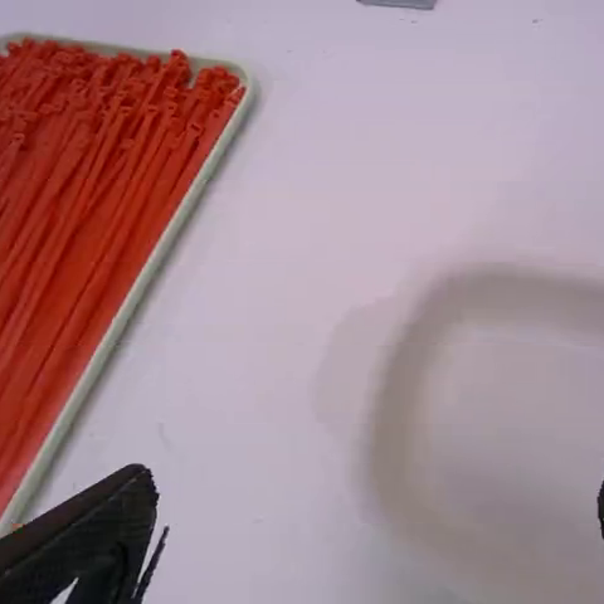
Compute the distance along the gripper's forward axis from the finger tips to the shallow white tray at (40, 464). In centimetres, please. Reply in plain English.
For the fingertips to be even with the shallow white tray at (40, 464), the arm must advance 12.5 centimetres.
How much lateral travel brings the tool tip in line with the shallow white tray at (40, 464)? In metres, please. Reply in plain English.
The lateral move that lines the hand up with the shallow white tray at (40, 464) is 0.179 metres left.
